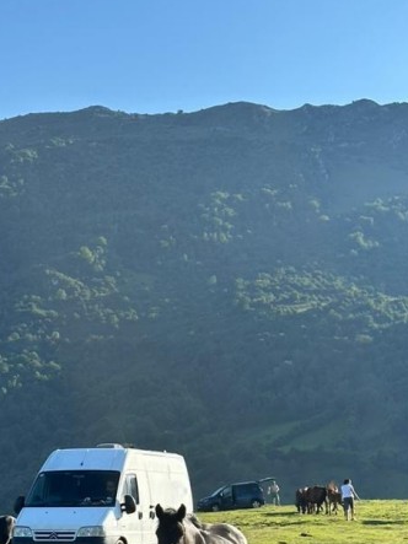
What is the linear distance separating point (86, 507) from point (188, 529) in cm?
1149

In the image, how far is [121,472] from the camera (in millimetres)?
24173

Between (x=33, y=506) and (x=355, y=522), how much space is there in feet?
72.4

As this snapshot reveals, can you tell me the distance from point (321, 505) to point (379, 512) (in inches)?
153

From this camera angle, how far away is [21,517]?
23467 millimetres

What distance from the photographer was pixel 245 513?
49.0 meters

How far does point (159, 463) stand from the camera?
27.1 metres

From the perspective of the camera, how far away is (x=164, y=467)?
27.5 meters

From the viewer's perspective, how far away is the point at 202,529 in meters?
13.2

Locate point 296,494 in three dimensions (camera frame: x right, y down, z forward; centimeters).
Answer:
(458, 1109, 4920)

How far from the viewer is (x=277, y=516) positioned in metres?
47.0

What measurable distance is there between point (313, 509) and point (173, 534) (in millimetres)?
38492

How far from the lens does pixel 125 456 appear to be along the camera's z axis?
24.8 meters

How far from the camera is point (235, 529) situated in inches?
568

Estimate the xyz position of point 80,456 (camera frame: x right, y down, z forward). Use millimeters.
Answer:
(-3133, 4717, 24860)

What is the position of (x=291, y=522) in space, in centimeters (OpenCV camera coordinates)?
(378, 1089, 4283)
